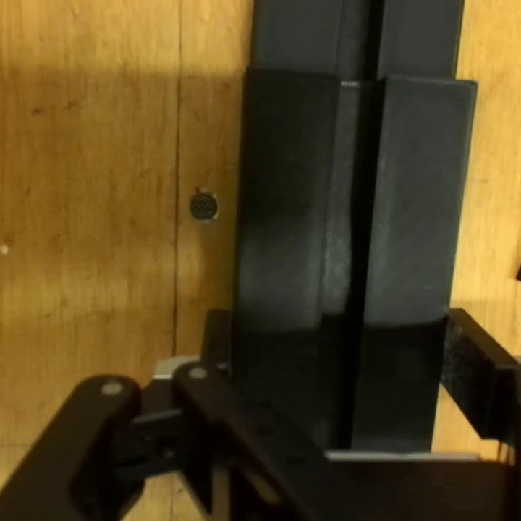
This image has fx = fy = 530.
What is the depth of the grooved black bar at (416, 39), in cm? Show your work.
Physical size ~ 2.3 cm
Edges: (380, 39), (459, 39)
Size in pixels = 459 - 380 = 79 px
Depth = focal length * physical size / size in pixels = 530 * 2.3 / 79 = 15.4 cm
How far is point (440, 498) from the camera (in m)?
0.09
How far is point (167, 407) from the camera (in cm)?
11.5
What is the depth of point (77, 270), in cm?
17.2
